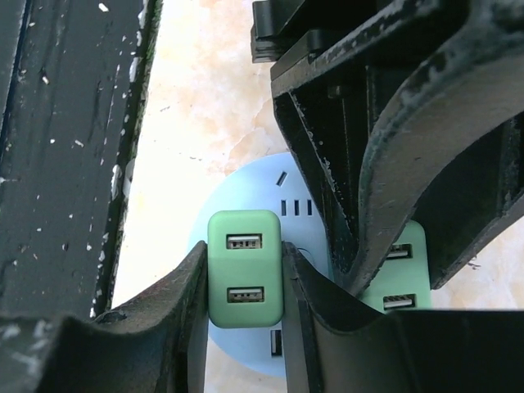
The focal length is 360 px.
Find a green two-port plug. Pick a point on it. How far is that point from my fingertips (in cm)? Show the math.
Where the fingertips would meet: at (248, 247), depth ≈ 14.9 cm
Green two-port plug: at (244, 237), depth ≈ 12.0 cm
Forward = object depth - fingertip depth = 12.0 - 14.9 = -2.9 cm
Right of the fingertips ≈ -0.1 cm
Down from the fingertips ≈ -0.8 cm
Total distance = sqrt(forward^2 + right^2 + down^2) = sqrt((-2.9)^2 + (-0.1)^2 + (-0.8)^2) = 3.0 cm
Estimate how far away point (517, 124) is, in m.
0.084
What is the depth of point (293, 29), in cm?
9.7
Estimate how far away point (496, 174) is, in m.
0.091
